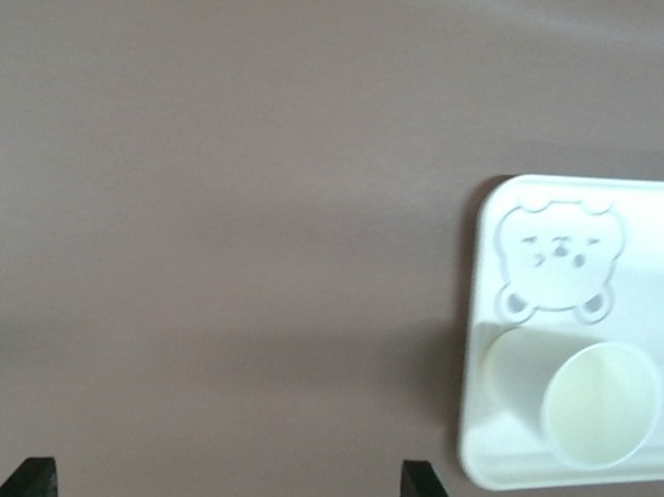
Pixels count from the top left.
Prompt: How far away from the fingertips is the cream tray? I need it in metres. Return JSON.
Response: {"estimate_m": 0.316}

